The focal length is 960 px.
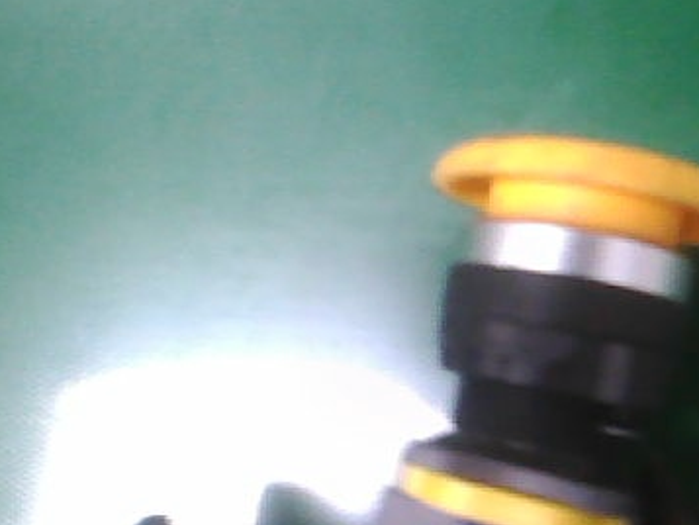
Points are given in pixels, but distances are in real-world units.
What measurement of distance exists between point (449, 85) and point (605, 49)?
0.023m

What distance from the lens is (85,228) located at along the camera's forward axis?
0.493ft

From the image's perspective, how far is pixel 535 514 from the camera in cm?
8.7

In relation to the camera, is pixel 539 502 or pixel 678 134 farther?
pixel 678 134

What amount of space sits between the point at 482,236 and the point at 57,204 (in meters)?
0.077

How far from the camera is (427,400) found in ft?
0.444

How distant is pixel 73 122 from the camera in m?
0.154

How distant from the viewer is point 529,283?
0.094m

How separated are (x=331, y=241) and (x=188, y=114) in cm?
3.0

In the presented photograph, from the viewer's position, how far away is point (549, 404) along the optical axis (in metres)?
0.094

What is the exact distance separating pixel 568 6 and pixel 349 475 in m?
0.075

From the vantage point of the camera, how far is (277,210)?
0.144m

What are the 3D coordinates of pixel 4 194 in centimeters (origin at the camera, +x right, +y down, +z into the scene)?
(-5.4, -1.0, 15.5)

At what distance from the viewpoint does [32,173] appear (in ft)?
0.506

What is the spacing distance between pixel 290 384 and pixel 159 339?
2.1 cm

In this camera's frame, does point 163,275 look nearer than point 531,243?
No

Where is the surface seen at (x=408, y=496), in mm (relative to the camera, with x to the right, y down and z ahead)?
(6, 23, 94)

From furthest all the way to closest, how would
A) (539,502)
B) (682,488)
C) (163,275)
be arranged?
(163,275) > (682,488) > (539,502)

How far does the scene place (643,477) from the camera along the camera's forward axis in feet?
0.380

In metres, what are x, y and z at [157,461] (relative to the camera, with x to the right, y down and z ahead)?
(-0.028, 0.029, 0.142)

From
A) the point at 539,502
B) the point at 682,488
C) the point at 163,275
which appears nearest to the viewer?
the point at 539,502

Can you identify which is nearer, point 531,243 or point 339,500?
point 531,243
